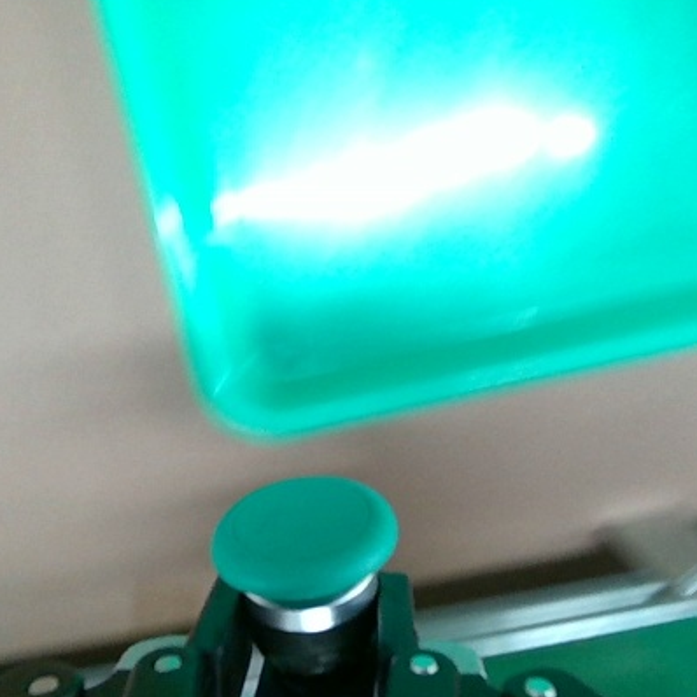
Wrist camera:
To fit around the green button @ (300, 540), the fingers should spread 4 centimetres.
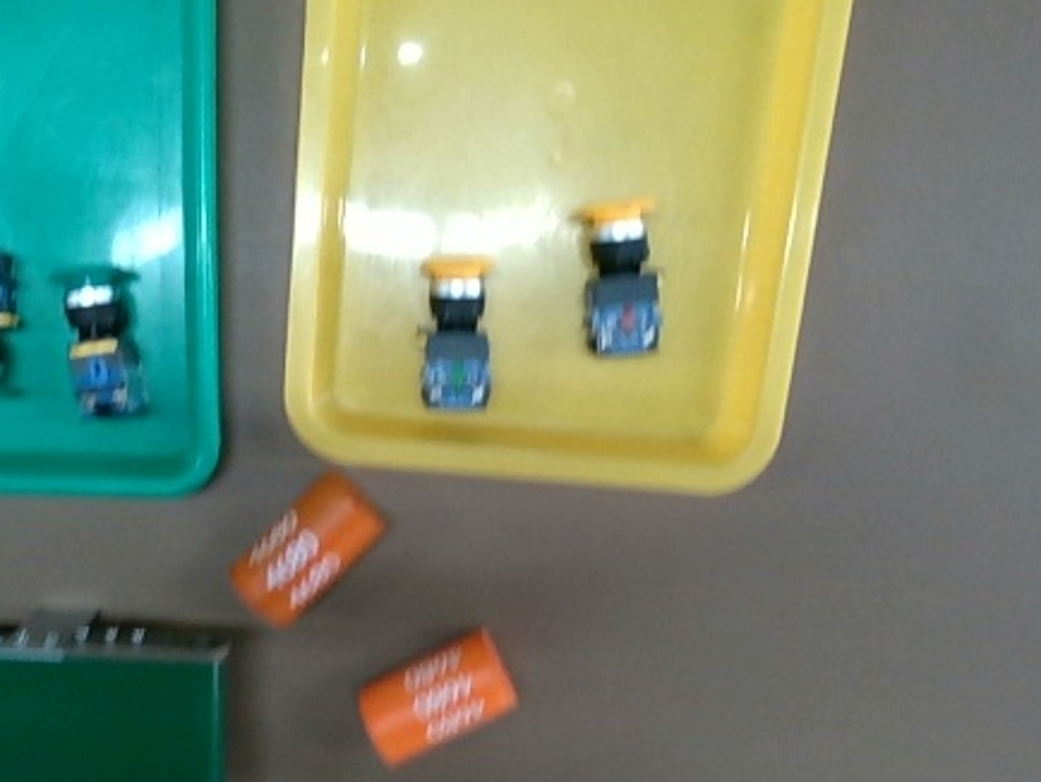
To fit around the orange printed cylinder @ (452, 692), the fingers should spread 5 centimetres.
